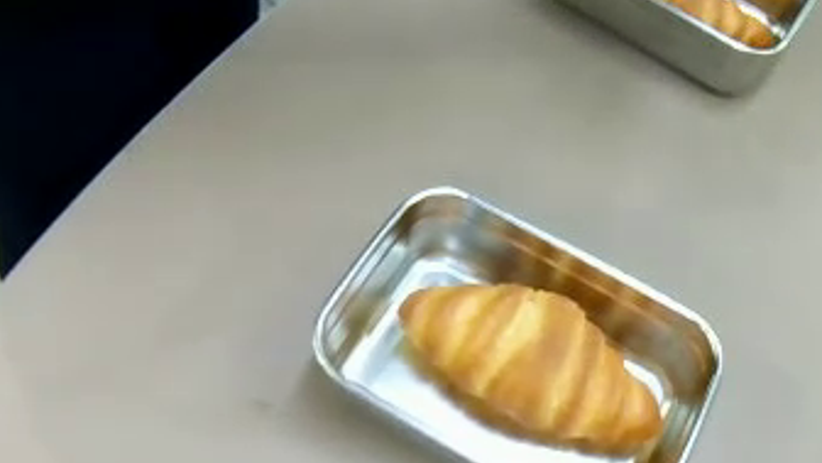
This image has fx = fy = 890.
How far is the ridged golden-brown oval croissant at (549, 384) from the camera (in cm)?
46.0
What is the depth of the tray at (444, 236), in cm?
45.0
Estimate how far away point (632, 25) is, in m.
0.605
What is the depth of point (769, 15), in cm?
65.4
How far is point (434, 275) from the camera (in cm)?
49.7
